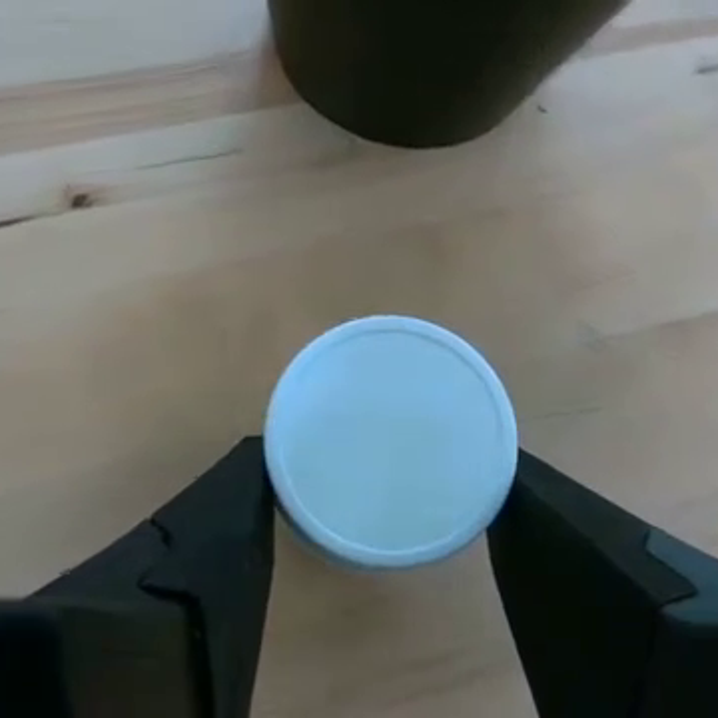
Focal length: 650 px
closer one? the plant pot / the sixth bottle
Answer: sixth bottle
